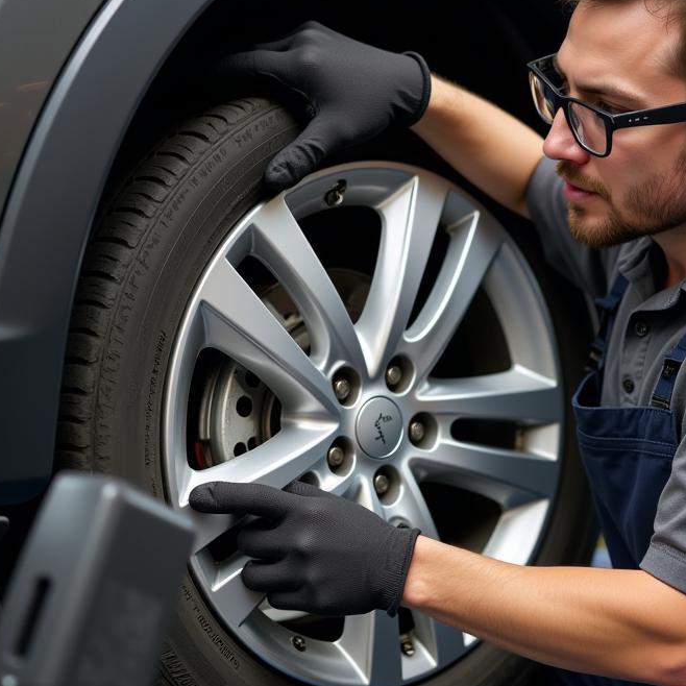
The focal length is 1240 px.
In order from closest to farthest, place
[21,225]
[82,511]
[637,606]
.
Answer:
1. [82,511]
2. [21,225]
3. [637,606]

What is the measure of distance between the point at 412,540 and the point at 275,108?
476 millimetres

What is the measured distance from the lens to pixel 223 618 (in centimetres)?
127

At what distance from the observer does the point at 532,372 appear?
164cm

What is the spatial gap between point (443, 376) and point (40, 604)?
3.36 ft

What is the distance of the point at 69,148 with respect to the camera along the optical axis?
1065 mm

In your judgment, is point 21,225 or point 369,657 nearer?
point 21,225

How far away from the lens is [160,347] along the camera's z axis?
120 cm

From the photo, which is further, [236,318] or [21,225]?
[236,318]

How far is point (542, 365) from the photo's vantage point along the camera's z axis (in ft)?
5.39

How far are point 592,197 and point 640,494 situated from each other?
1.13 feet

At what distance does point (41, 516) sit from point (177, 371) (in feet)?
1.59

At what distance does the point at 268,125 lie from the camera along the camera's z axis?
4.27 ft

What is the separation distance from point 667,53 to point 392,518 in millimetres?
605

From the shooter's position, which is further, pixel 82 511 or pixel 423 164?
pixel 423 164

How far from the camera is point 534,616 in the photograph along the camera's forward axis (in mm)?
1258

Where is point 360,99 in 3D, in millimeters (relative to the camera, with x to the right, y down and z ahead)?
(19, -262, 1341)

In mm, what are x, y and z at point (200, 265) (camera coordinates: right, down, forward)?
(-140, -76, 1227)

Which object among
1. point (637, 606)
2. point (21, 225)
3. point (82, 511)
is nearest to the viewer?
point (82, 511)

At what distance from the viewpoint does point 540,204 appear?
1.59 metres

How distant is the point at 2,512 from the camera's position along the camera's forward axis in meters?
1.13

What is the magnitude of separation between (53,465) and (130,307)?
163mm

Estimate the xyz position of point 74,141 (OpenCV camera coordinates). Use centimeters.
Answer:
(-23, -17, 107)
